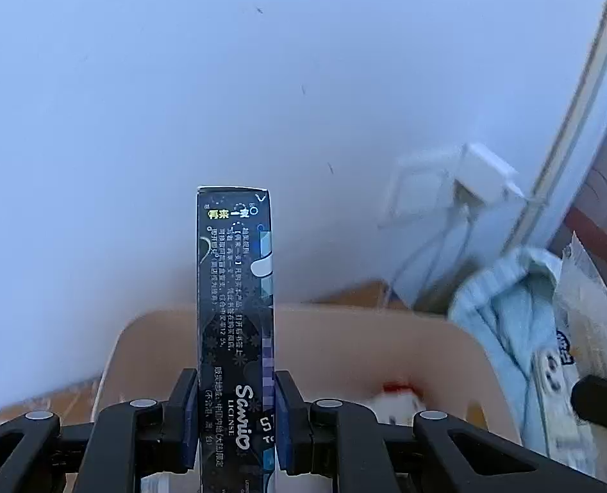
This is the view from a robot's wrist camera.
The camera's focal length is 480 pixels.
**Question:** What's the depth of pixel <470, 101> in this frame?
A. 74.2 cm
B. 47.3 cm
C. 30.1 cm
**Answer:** B

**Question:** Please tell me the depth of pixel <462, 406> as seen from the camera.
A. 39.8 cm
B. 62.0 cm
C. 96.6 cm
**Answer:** A

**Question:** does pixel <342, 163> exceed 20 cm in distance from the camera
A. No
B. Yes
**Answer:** B

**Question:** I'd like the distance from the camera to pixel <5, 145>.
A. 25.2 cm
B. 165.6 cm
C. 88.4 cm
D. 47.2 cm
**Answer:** A

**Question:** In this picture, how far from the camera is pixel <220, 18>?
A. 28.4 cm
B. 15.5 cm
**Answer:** A

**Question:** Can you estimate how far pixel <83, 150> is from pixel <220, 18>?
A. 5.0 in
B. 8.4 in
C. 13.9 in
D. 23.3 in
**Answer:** A

